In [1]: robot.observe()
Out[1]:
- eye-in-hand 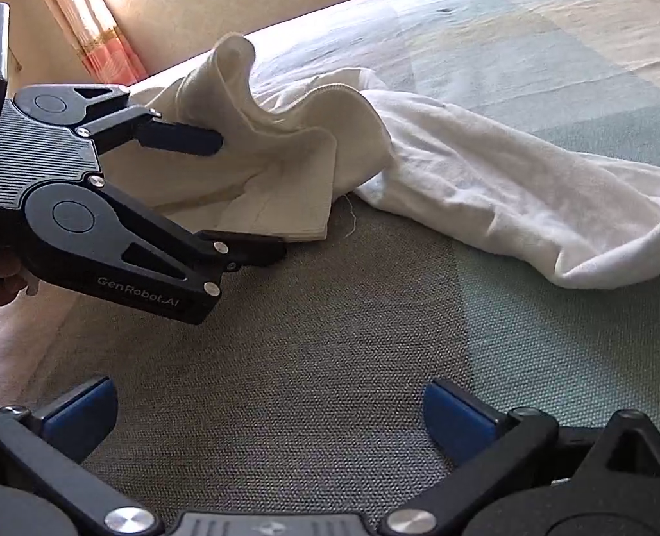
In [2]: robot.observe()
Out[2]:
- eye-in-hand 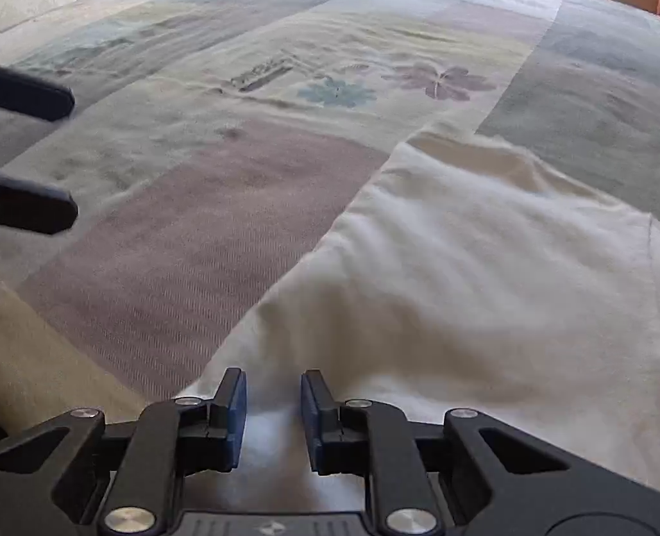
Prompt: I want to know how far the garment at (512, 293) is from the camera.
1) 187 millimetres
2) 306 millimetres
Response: 1)

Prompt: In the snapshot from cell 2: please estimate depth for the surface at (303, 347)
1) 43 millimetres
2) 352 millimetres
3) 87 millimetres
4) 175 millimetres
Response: 4)

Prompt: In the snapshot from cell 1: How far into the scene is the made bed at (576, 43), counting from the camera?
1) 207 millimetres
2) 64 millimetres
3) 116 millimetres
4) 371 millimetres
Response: 4)

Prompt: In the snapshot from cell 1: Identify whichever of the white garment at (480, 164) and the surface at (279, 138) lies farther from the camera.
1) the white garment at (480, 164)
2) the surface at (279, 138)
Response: 2)

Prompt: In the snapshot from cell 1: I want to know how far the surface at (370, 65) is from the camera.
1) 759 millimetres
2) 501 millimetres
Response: 2)

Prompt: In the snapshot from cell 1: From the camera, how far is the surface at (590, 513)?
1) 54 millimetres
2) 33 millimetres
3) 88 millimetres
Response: 1)

